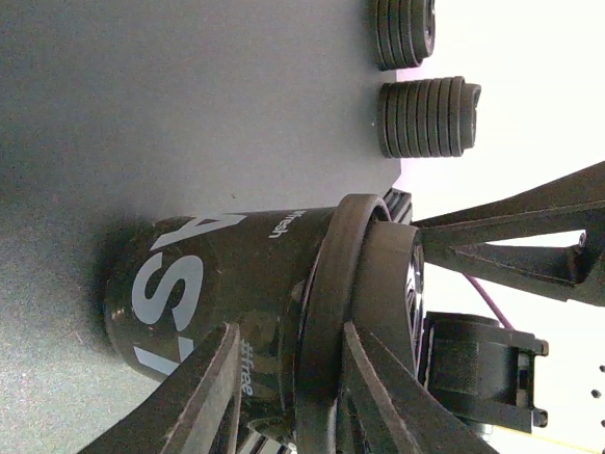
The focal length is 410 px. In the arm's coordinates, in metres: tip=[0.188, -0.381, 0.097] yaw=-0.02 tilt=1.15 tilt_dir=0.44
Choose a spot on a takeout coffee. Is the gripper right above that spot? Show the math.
Takeout coffee: at (214, 267)
Going straight down, the gripper lands at: (289, 349)
Gap right in the image ≈ 0.014 m, after correcting for the viewing angle (in raw pixels, the point is left of the landing spot)
Gap up in the image ≈ 0.015 m
Image right, in the arm's axes = (cos(yaw), sin(yaw)) = (cos(-0.02), sin(-0.02)) = (1.000, -0.020)
Image up, in the arm's axes = (-sin(yaw), cos(yaw)) = (0.020, 1.000)
Move = gap right * image right + gap up * image up = 0.014 * (1.000, -0.020) + 0.015 * (0.020, 1.000) = (0.014, 0.015) m
New position = tip + move = (0.188, -0.381) + (0.014, 0.015) = (0.202, -0.366) m
Distance to move = sqrt(0.014^2 + 0.015^2) = 0.021 m
Lined up (within 0.02 m)? 0.021 >= 0.02, so no
